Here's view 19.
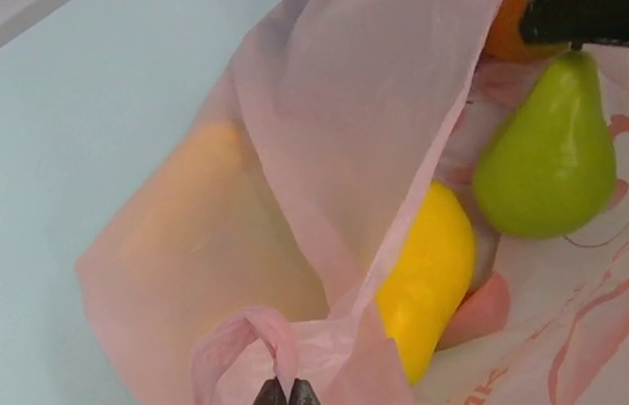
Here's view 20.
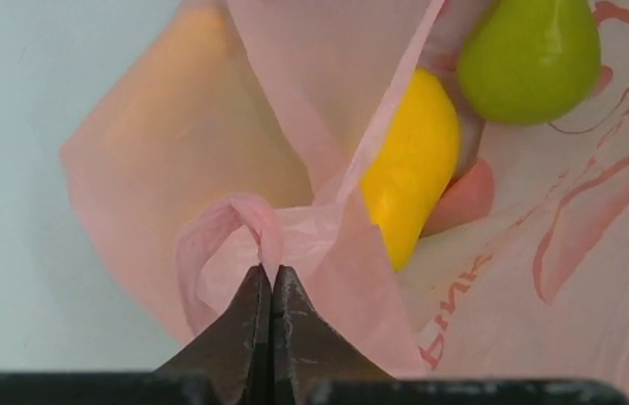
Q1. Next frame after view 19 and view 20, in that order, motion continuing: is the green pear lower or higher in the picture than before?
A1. higher

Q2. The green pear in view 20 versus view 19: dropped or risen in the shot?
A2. risen

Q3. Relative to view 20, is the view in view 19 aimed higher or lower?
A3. higher

